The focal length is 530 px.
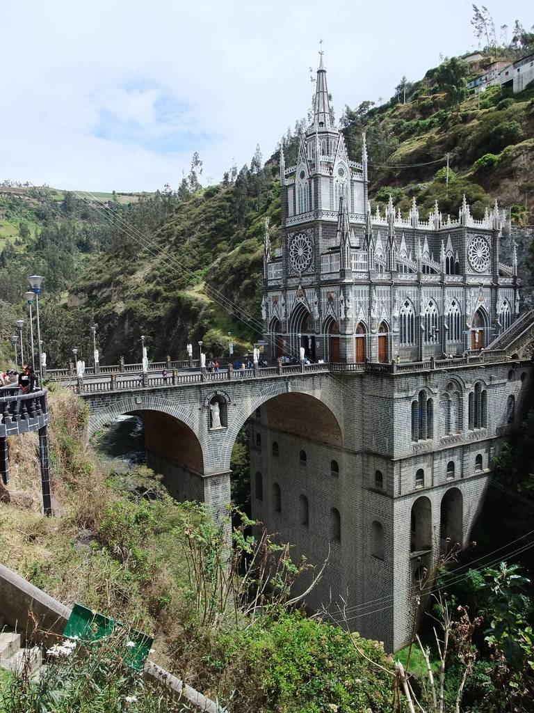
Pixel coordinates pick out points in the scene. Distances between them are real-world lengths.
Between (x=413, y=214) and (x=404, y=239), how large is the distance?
2.25 m

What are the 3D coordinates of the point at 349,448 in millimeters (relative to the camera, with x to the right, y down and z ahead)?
(4965, 5510, 31781)

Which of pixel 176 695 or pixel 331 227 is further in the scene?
pixel 331 227

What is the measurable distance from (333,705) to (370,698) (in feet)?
9.24

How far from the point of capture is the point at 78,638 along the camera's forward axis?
25.4ft

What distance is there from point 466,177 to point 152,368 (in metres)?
45.7

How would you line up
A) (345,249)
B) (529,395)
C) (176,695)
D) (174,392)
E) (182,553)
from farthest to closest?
1. (529,395)
2. (345,249)
3. (174,392)
4. (182,553)
5. (176,695)

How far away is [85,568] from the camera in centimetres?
1209

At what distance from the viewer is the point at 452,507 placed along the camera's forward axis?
3406cm

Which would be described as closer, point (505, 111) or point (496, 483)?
point (496, 483)

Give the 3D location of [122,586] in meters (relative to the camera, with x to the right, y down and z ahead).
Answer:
(-3.39, 5.39, 12.38)

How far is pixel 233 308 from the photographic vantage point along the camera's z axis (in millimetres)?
74625

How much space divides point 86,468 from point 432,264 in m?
26.2

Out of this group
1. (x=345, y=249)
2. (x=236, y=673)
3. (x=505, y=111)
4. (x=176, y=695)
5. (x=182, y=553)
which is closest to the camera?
(x=176, y=695)

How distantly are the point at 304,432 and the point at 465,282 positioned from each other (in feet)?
49.9

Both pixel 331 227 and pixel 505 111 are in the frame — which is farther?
pixel 505 111

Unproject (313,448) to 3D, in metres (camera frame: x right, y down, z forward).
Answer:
(3.01, 5.96, 34.38)

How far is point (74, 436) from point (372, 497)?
58.9 feet

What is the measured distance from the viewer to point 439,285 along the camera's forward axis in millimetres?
35219

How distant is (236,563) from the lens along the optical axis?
1477 centimetres

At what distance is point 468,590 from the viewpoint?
3014cm

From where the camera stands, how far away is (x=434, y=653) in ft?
99.6

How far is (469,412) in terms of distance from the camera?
33.8m
